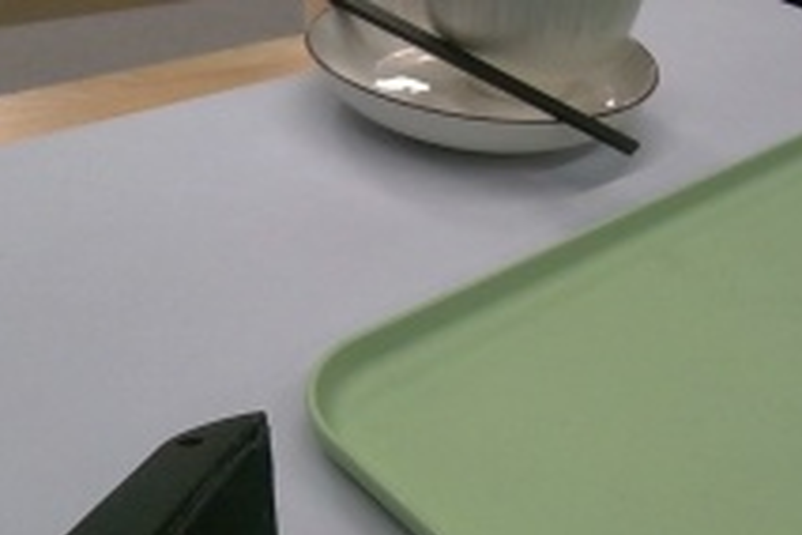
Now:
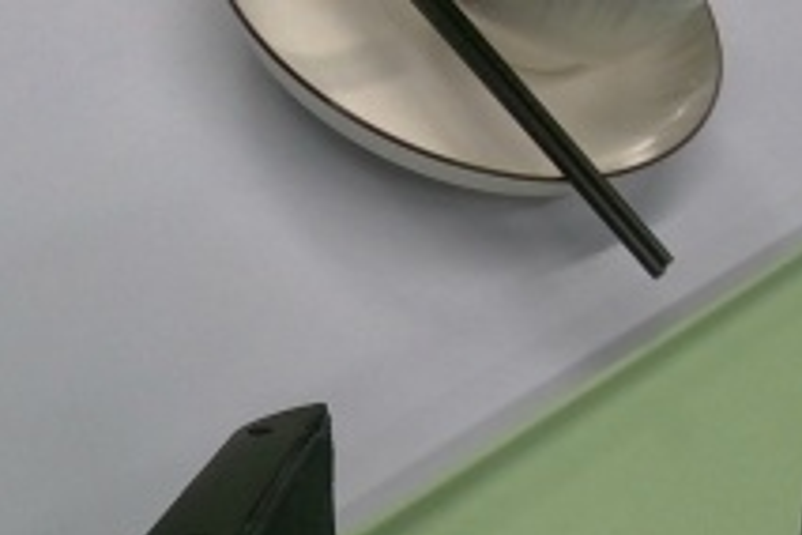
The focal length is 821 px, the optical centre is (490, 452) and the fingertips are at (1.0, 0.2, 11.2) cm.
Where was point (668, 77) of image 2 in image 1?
[621, 80]
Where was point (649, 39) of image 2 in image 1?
[601, 57]
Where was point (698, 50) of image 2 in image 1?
[637, 61]
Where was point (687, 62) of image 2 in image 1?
[632, 70]
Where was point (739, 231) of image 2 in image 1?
[697, 168]
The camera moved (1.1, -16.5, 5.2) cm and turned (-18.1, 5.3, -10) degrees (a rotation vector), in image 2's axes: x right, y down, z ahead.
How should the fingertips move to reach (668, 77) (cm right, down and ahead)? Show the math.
Same point in image 1: (621, 80)
Lens distortion: small
Without the rotation = (621, 80) rotated by (18.1, -5.3, 10) degrees = (665, -257)
Shift in y = -257 - 77 = -334 px
Pixels from centre = -257 - 452 = -709 px
Depth = (focal length * move down - pixels from centre * move ahead) / shift = (821 * (-16.5) - (-709) * 5.2) / (-334) = (-13546.5 - (-3686.8)) / (-334) = -9859.7 / (-334) = 29.5 cm
Right of the camera ~ 6.4 cm
Down from the camera ~ -13.6 cm
Offset = (right, down, depth) - fingertips = (6.4, -13.6, 29.5) - (1.0, 0.2, 11.2) = (5.4, -13.8, 18.3) cm
Between the fingers? no
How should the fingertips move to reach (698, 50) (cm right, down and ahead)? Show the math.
Same point in image 1: (637, 61)
Lens distortion: small
Without the rotation = (637, 61) rotated by (18.1, -5.3, 10) degrees = (690, -279)
Shift in y = -279 - 50 = -329 px
Pixels from centre = -279 - 452 = -731 px
Depth = (focal length * move down - pixels from centre * move ahead) / shift = (821 * (-16.5) - (-731) * 5.2) / (-329) = (-13546.5 - (-3801.2)) / (-329) = -9745.3 / (-329) = 29.6 cm
Right of the camera ~ 7.6 cm
Down from the camera ~ -14.6 cm
Offset = (right, down, depth) - fingertips = (7.6, -14.6, 29.6) - (1.0, 0.2, 11.2) = (6.6, -14.8, 18.4) cm
Between the fingers? no
